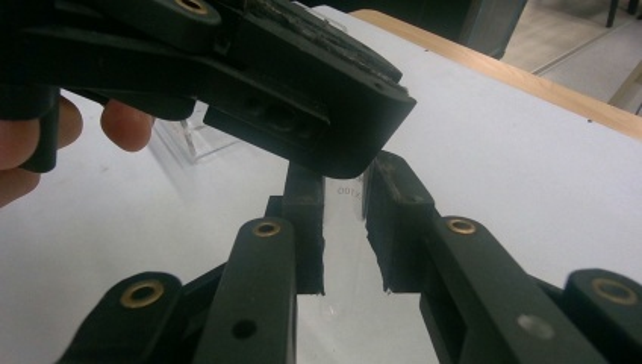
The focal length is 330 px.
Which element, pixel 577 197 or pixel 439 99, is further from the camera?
pixel 439 99

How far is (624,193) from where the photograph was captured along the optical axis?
0.26 m

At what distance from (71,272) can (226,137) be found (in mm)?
139

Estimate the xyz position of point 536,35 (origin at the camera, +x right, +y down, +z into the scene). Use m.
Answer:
(1.528, -1.032, 2.309)

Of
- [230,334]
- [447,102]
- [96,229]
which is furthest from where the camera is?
[447,102]

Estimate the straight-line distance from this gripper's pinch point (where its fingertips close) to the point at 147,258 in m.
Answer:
0.15

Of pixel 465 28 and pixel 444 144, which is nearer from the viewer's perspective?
pixel 444 144

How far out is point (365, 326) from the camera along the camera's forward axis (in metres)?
0.18

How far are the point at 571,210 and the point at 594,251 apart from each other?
36mm

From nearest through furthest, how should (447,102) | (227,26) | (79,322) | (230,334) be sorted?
(230,334)
(227,26)
(79,322)
(447,102)

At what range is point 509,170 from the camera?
0.27m

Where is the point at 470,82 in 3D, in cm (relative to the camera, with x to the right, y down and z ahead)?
(17.0, -11.2, 37.2)

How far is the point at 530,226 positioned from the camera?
0.23 meters

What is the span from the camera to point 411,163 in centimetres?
27.2

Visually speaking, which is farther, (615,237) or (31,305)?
(615,237)

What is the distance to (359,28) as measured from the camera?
1.539 ft

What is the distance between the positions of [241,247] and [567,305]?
2.44 inches

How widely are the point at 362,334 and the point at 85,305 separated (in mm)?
152

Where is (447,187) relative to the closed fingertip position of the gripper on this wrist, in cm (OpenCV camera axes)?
(8.9, -0.2, 14.3)

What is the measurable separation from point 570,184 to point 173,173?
31.4 centimetres

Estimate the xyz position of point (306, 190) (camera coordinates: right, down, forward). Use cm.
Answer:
(-0.4, 0.2, 9.1)

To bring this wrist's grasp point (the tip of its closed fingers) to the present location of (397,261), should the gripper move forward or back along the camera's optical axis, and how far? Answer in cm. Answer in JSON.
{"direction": "back", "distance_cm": 3.2}

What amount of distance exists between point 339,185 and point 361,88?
2.6cm

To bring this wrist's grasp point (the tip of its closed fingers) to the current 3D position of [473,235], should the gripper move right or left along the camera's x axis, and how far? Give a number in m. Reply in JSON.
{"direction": "right", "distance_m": 0.023}

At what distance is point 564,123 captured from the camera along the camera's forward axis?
12.67 inches

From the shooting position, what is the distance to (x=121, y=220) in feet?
0.72

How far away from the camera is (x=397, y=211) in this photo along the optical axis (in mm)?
76
